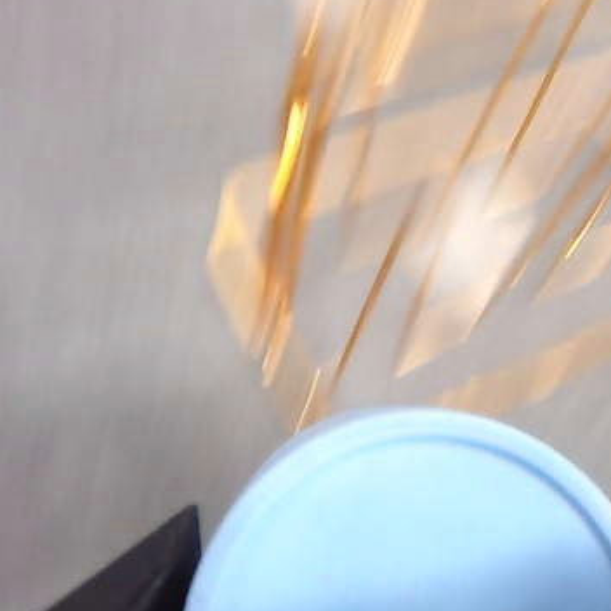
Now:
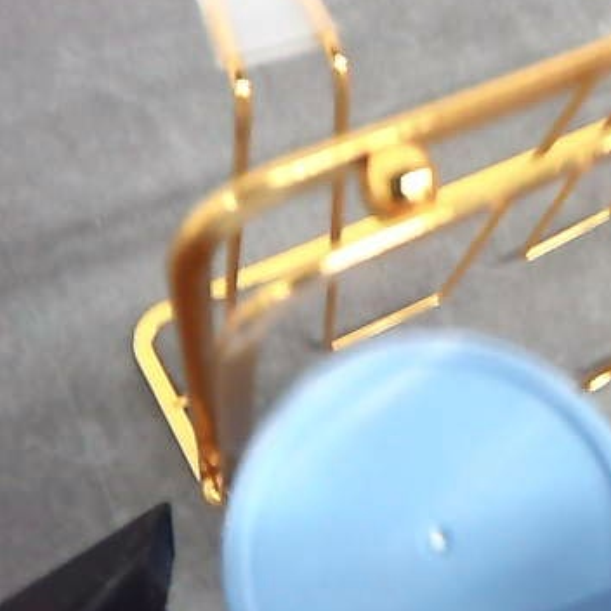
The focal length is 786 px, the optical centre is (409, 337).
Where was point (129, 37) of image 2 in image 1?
[200, 66]
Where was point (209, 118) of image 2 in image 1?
[254, 124]
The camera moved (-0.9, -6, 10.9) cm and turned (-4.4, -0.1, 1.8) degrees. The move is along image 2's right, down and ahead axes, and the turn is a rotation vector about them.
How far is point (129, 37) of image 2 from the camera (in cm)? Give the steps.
Match in image 1: (200, 66)
Lens distortion: small
Corrected for the turn = (200, 66) rotated by (4.4, 0.1, -1.8) degrees = (186, 4)
Shift in x = 186 − 129 = 57 px
Pixels from centre = 186 − 409 = -223 px
Depth = (focal length × move right − pixels from centre × move ahead) ÷ shift = (786 × (-0.9) − (-223) × 10.9) ÷ 57 = (-707.4 − (-2430.7)) ÷ 57 = 1723.3 ÷ 57 = 30.2 cm
